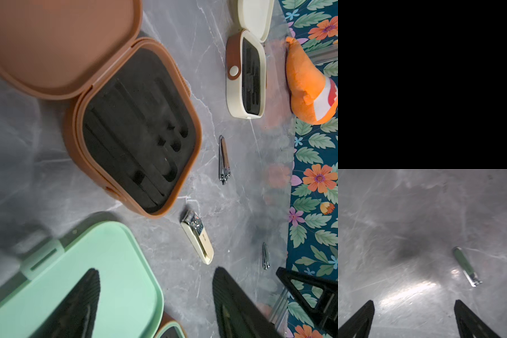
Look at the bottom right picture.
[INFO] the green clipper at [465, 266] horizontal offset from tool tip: right: 82 mm
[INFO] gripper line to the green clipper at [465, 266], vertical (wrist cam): up: 9 mm
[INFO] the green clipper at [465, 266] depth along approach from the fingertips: 54 mm
